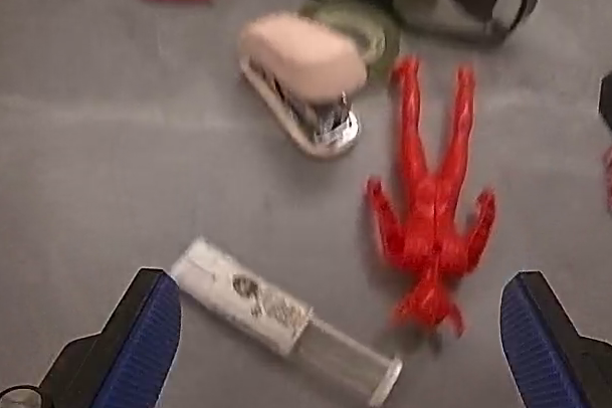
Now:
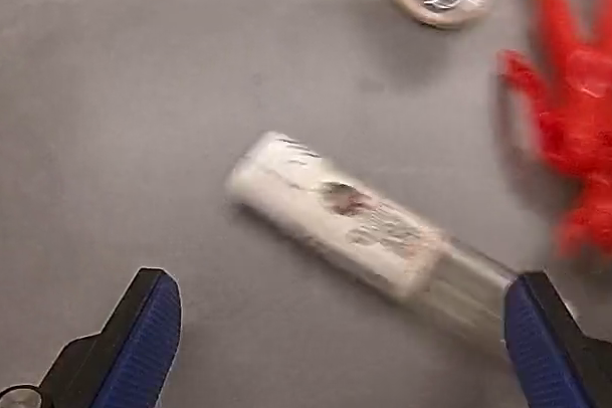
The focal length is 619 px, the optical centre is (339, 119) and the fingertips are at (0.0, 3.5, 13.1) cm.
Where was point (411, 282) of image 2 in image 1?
[291, 345]
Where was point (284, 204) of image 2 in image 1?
[206, 289]
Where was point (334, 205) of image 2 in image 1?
[242, 290]
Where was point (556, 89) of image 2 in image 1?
[402, 208]
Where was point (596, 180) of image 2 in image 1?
[427, 275]
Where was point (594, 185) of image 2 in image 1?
[425, 279]
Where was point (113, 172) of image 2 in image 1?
[83, 264]
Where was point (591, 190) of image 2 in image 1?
[423, 283]
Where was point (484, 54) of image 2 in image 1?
[354, 180]
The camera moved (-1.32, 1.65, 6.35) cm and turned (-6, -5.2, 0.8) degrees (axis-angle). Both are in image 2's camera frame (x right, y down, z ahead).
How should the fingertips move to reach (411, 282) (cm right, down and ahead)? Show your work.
In image 1: (291, 345)
Lens distortion: too large to triangulate
Depth ≈ 12.7 cm
Right of the camera ≈ 1.5 cm
Down from the camera ≈ 3.5 cm
From the fingertips = (right, down, depth) - fingertips = (1.5, 3.5, 12.7) - (0.0, 3.5, 13.1) = (1.5, 0.0, -0.4) cm
Would the fingertips close on that exact spot? yes
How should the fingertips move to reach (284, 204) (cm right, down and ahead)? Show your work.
In image 1: (206, 289)
Lens distortion: too large to triangulate
Depth ≈ 13.3 cm
Right of the camera = (x - centre x) · depth / focal length = (284 - 339) · 13.3 / 619 = -1.2 cm
Down from the camera = (y - centre y) · depth / focal length = (204 - 119) · 13.3 / 619 = 1.8 cm
From the fingertips = (right, down, depth) - fingertips = (-1.2, 1.8, 13.3) - (0.0, 3.5, 13.1) = (-1.2, -1.7, 0.2) cm
Would the fingertips close on that exact spot? maybe
